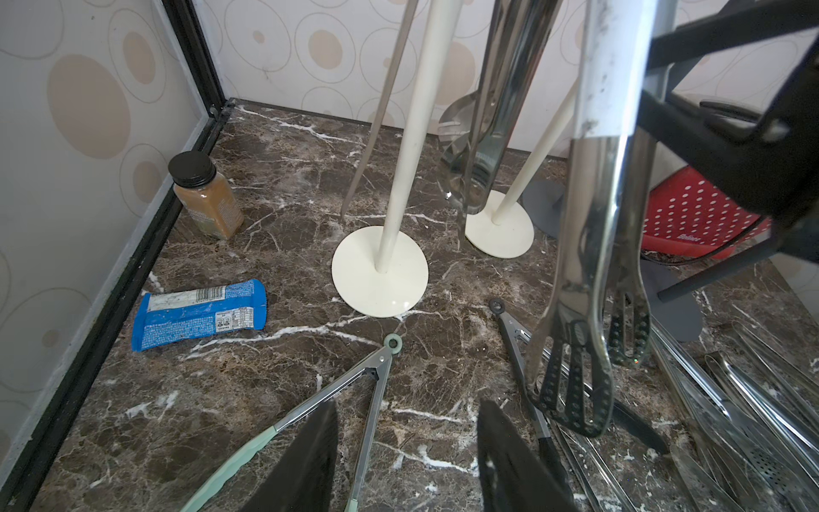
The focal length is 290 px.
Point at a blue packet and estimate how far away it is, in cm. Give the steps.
Pixel: (197, 313)
Endpoints: (193, 290), (201, 337)
Apparent span = √((201 - 193)² + (337 - 290)²) = 48 px
Physical span ≈ 5.4 cm
Depth = focal length × physical span / apparent span = 290 × 5.4 / 48 = 32.6 cm
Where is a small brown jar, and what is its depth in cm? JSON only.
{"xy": [203, 190], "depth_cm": 32.5}
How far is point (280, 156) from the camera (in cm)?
48.9
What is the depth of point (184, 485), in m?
0.27
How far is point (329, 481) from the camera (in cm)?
8.7
